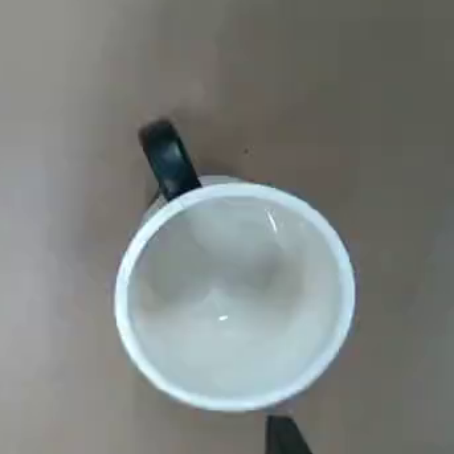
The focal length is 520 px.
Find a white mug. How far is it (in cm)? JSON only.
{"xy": [234, 305], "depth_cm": 29.2}
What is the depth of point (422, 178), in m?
0.28
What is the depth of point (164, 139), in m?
0.20
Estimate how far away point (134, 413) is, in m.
0.31
